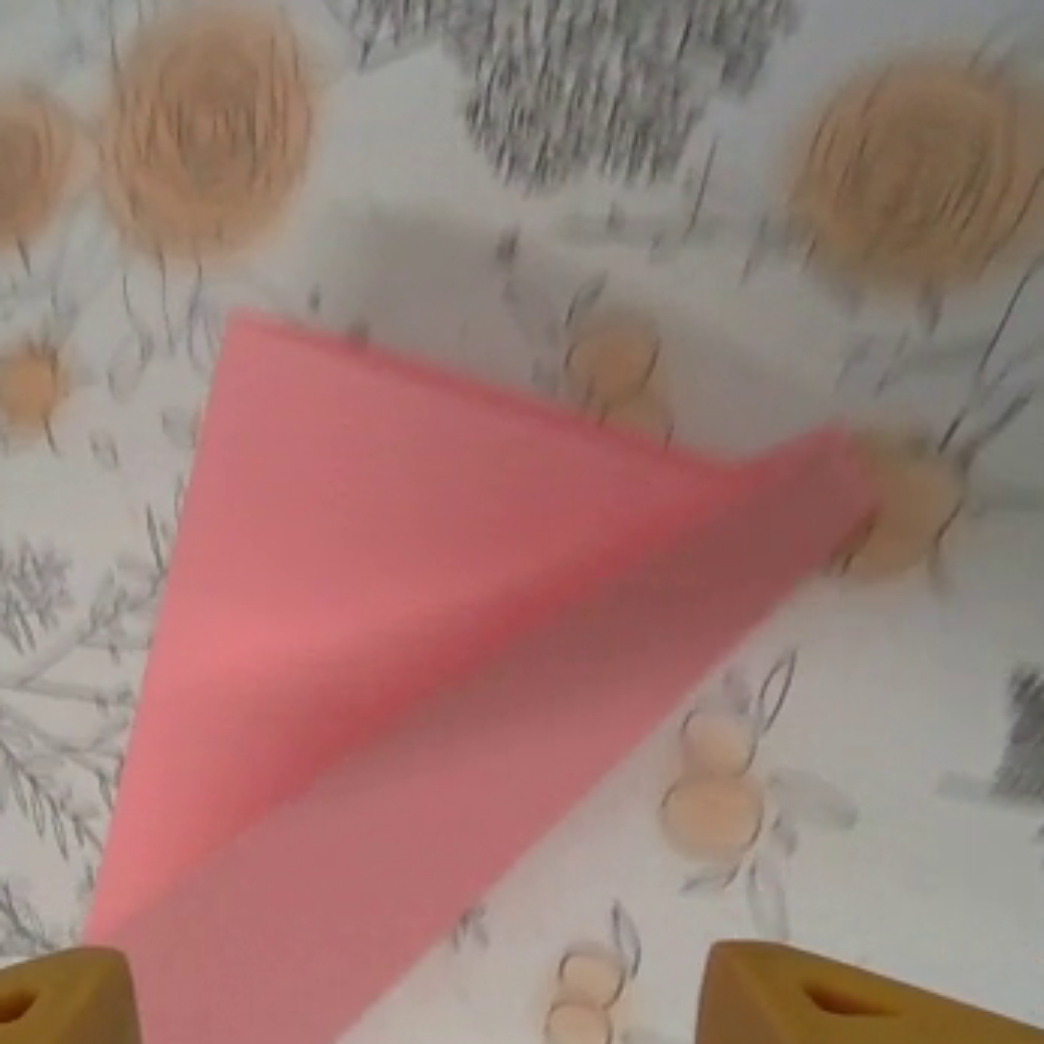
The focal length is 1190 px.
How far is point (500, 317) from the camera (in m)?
0.17
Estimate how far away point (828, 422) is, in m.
0.15
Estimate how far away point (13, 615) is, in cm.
20.8
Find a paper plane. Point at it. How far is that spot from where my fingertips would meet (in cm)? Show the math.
Where the fingertips would meet: pixel (419, 1007), depth ≈ 9.4 cm
Paper plane: pixel (410, 714), depth ≈ 15.8 cm
Ahead = object depth − fingertip depth = 15.8 − 9.4 = 6.4 cm
Right of the fingertips ≈ -0.1 cm
Down from the fingertips ≈ -1.6 cm
Straight-line distance = √(ahead² + right² + down²) = √(6.4² + (-0.1)² + (-1.6)²) = 6.6 cm
